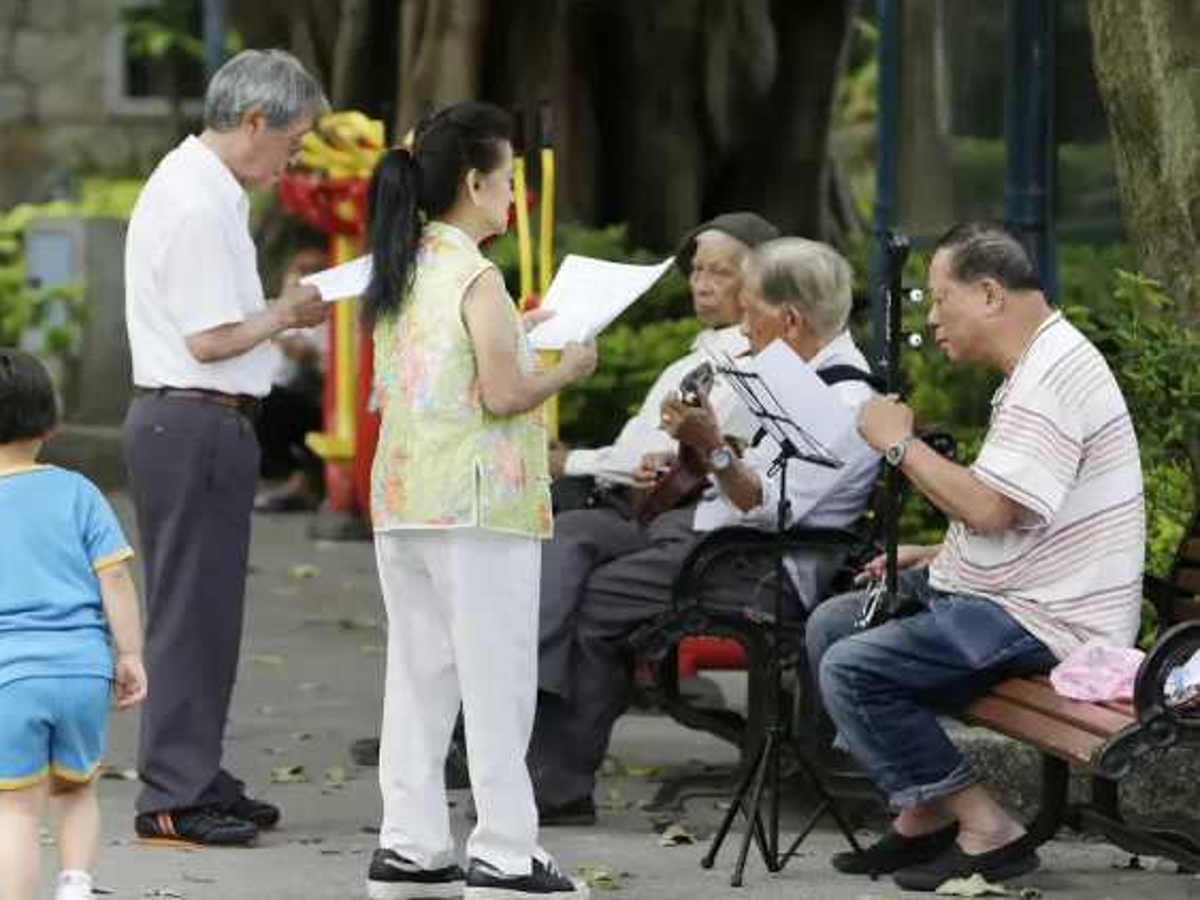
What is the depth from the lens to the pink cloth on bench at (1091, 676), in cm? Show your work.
Edge pixels: (1052, 668), (1135, 679)
Actual size across the view ~ 18.3 cm
Size in pixels = sqrt((1135 - 1052)**2 + (679 - 668)**2) = 84 px
Focal length ~ 7310 px
Depth = focal length * actual size / size in pixels = 7310 * 18.3 / 84 = 1592.5 cm
